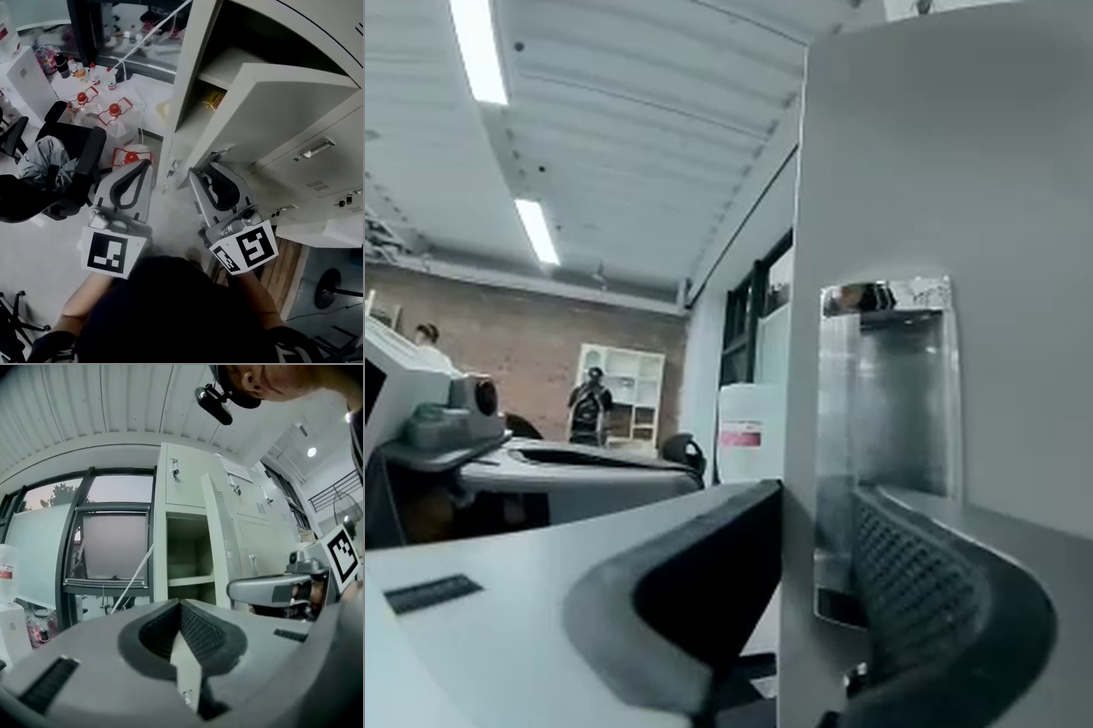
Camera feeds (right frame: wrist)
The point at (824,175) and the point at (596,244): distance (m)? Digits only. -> 4.04
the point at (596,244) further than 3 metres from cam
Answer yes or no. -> Yes
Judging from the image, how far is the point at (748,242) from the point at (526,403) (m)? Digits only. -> 3.26
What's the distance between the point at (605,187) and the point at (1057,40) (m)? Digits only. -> 3.13
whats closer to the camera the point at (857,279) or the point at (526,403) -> point at (857,279)
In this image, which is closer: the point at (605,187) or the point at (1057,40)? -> point at (1057,40)
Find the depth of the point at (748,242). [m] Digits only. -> 2.92
